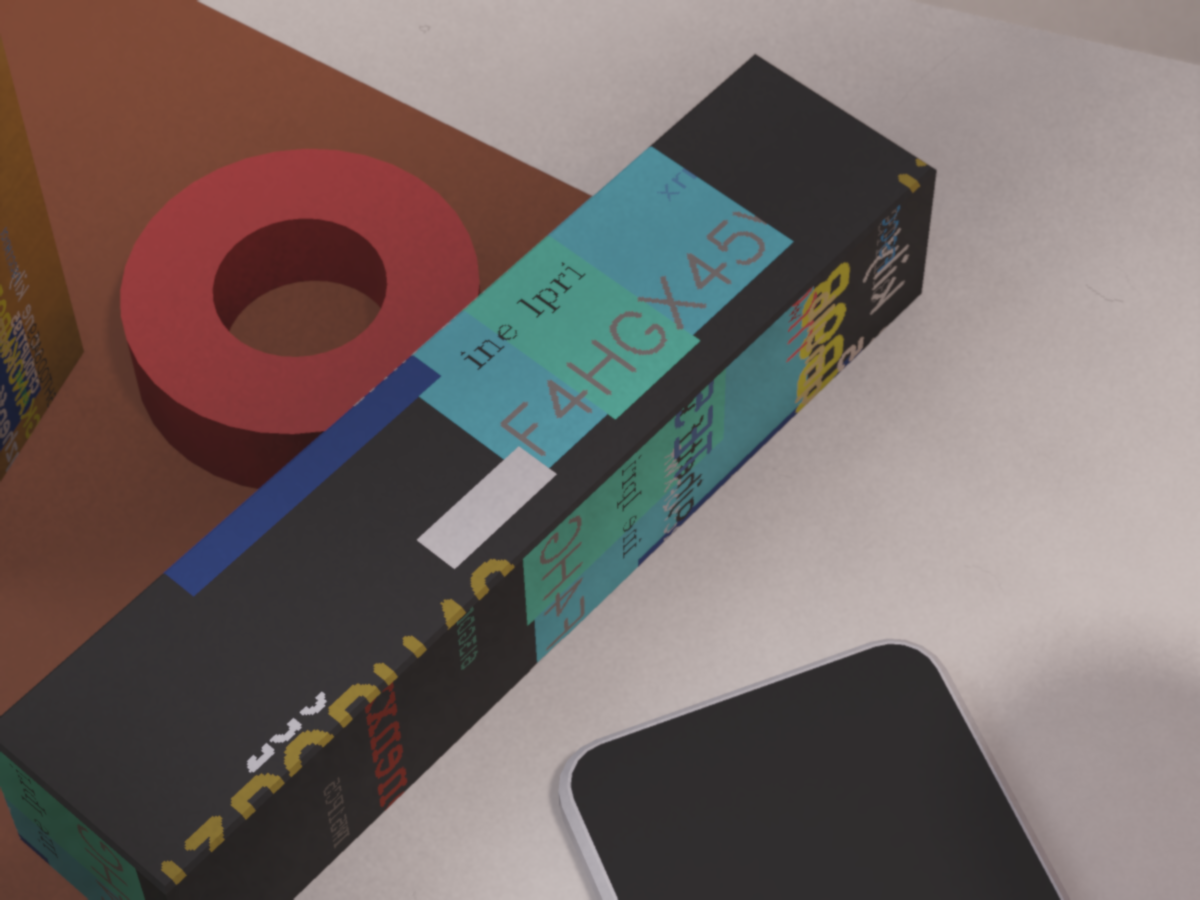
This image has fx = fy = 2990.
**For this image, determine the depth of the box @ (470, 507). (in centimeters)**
49.6

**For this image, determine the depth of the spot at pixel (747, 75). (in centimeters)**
54.9

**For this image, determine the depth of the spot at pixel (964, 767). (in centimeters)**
50.1

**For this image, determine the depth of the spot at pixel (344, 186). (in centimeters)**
56.0

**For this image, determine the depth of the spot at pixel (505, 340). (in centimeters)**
51.5

